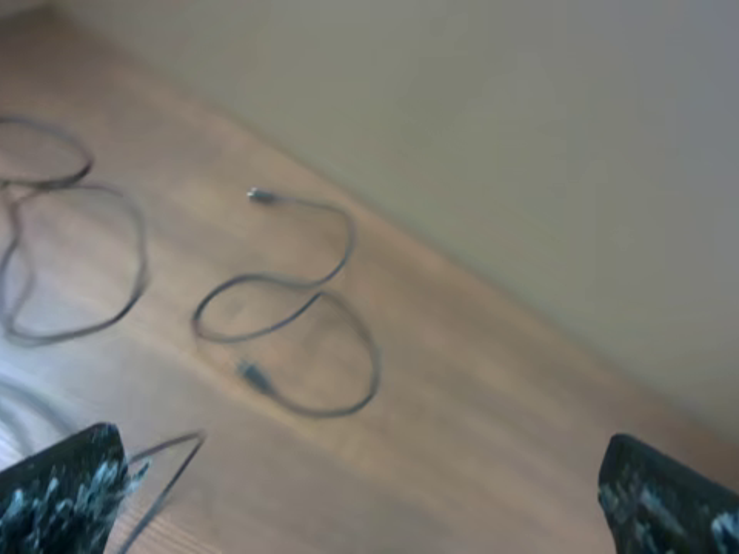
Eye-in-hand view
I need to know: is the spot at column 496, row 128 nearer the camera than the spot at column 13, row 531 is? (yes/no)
No.
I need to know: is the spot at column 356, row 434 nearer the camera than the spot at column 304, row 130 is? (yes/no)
Yes.
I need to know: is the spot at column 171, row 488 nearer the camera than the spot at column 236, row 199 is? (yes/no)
Yes.
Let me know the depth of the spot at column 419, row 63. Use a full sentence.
The distance from the camera to the spot at column 419, row 63 is 62.5 centimetres.
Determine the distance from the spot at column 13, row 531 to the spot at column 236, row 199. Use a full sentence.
The 3D distance between the spot at column 13, row 531 and the spot at column 236, row 199 comes to 60.3 centimetres.
